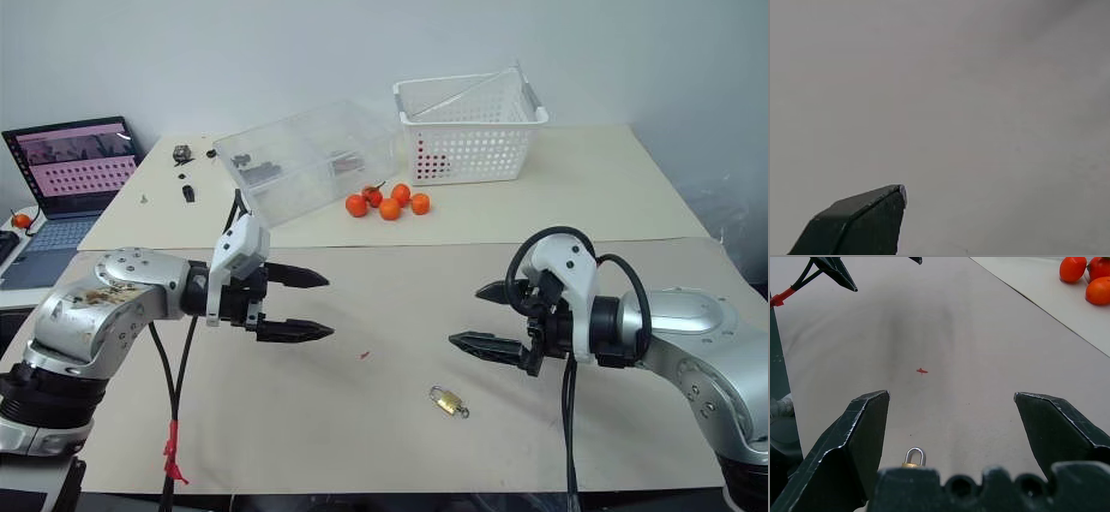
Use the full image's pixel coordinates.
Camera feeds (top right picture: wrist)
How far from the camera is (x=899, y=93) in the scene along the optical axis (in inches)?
10.31

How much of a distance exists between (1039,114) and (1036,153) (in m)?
0.026

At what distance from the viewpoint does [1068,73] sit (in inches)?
10.64

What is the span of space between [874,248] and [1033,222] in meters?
0.139

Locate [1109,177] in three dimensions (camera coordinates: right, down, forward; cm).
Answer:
(8.2, 2.4, 22.6)

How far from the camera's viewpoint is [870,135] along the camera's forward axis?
0.246 meters

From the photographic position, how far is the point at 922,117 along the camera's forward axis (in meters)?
0.251

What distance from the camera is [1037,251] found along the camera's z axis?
204mm

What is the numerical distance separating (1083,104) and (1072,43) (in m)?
0.046

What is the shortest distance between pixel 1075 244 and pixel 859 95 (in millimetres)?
133

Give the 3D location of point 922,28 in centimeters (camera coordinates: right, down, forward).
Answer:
(-0.9, -5.7, 29.1)

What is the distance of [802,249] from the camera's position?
0.241 feet

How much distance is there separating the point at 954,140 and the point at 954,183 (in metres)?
0.024

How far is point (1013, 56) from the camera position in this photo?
276mm

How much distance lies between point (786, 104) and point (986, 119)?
101 millimetres

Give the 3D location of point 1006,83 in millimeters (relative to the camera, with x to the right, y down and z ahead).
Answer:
(36, -24, 264)

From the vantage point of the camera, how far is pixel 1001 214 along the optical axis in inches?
8.53

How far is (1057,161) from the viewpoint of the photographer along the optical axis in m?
0.234
